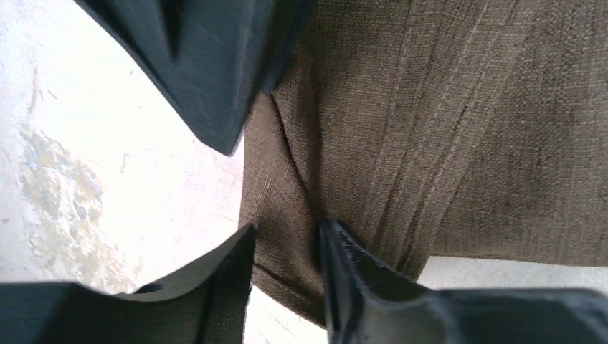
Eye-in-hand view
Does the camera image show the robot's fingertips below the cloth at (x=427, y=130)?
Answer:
Yes.
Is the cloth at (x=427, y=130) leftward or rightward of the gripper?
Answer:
Looks like right.
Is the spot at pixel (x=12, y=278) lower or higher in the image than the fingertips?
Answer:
In the image, the spot at pixel (x=12, y=278) appears lower than the fingertips.
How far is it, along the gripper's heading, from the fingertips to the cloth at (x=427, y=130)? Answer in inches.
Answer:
Estimated 0.3 inches.
